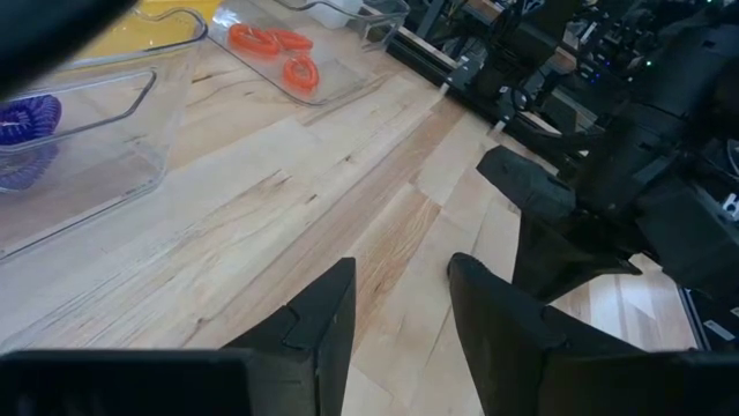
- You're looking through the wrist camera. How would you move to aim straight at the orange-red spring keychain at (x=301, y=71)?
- left 9.5 centimetres, then up 6.1 centimetres
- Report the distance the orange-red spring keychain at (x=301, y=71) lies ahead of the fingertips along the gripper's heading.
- around 37.8 centimetres
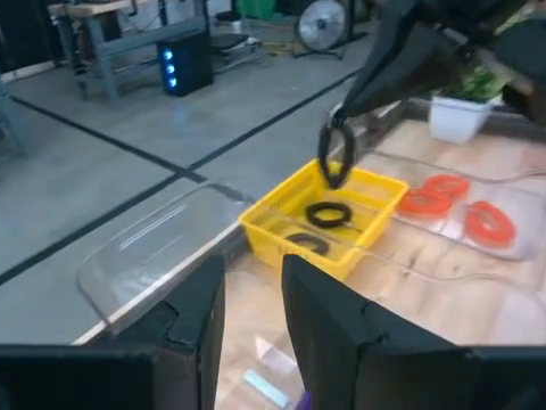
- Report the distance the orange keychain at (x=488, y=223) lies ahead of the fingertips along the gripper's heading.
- around 28.1 centimetres
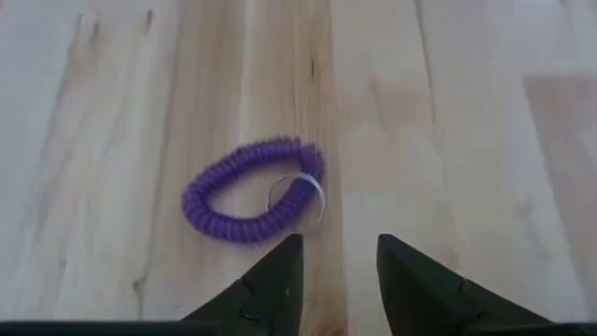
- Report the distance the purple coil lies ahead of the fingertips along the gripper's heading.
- around 5.1 centimetres
